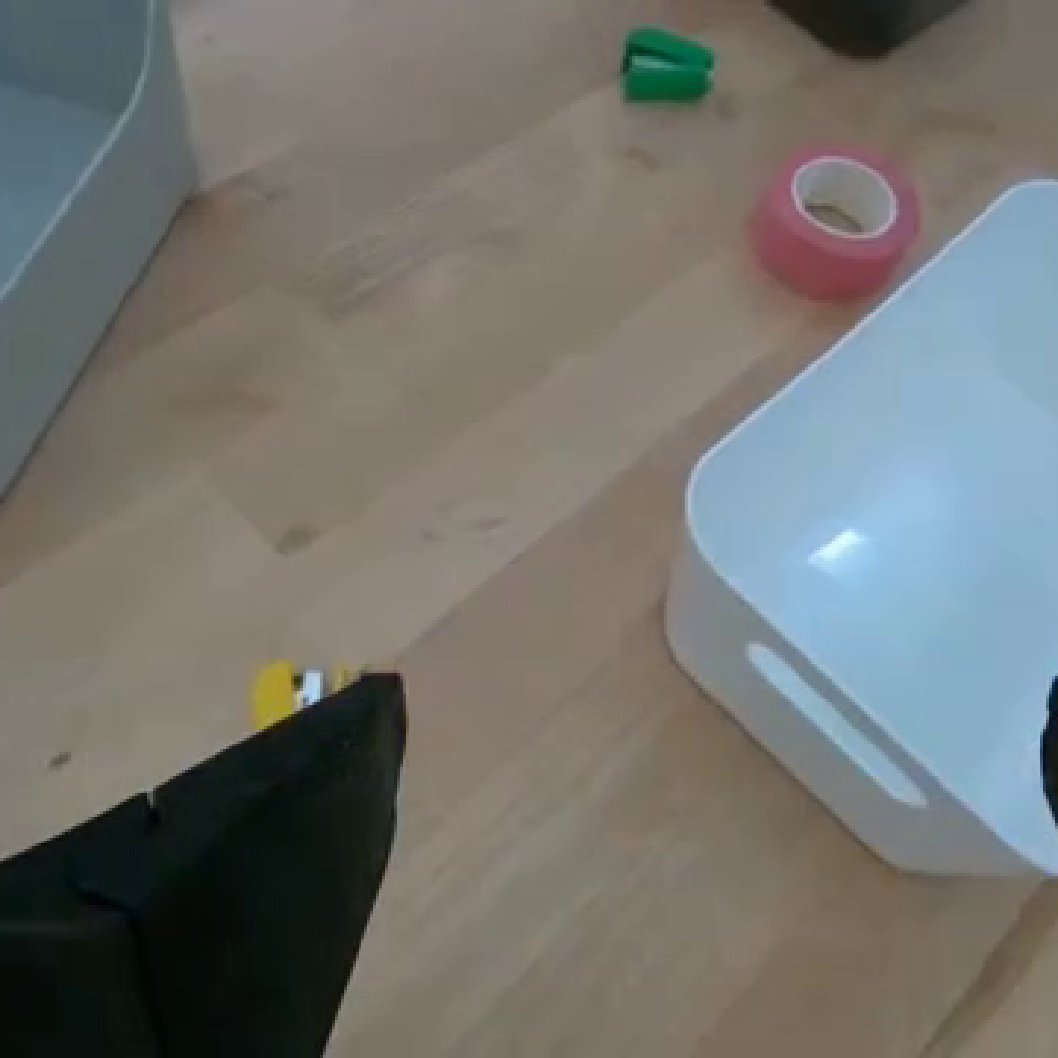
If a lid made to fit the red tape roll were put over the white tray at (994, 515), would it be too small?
yes
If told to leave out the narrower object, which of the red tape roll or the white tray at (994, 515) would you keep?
the white tray
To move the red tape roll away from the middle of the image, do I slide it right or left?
right
